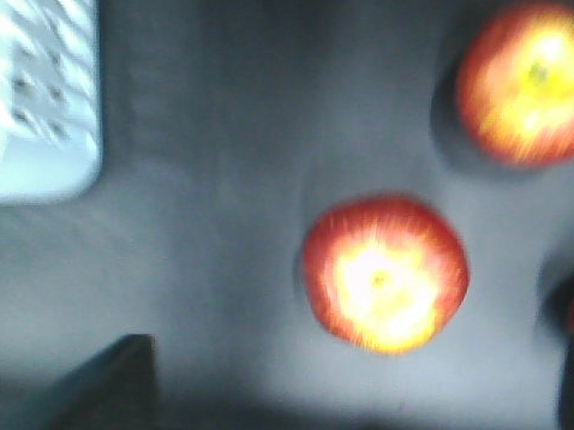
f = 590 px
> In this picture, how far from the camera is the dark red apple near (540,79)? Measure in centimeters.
25.6 cm from the camera.
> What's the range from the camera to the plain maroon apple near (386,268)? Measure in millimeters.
I'd say 251 mm.
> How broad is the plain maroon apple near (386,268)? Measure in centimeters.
It measures about 7.1 cm.
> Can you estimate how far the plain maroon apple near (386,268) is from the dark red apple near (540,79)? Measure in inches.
Around 4.1 in.
